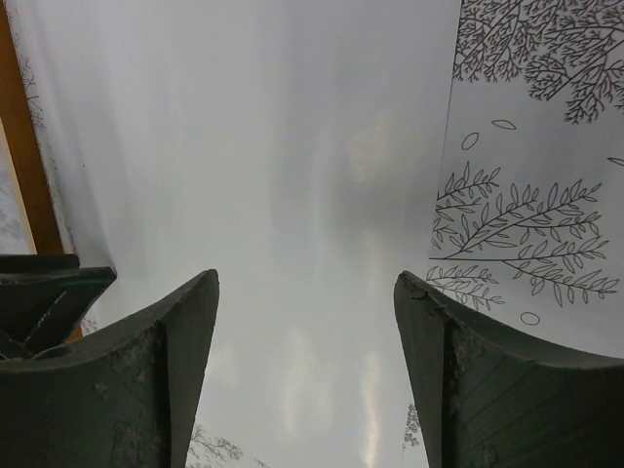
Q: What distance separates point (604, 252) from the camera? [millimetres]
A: It's about 128 millimetres away.
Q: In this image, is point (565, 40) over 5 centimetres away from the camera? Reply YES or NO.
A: YES.
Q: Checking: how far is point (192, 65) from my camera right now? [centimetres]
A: Roughly 19.7 centimetres from the viewpoint.
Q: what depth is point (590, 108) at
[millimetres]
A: Close to 118 millimetres.
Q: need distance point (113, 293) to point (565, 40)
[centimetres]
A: Around 33.9 centimetres.
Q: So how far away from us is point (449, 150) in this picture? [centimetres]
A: Around 14.4 centimetres.
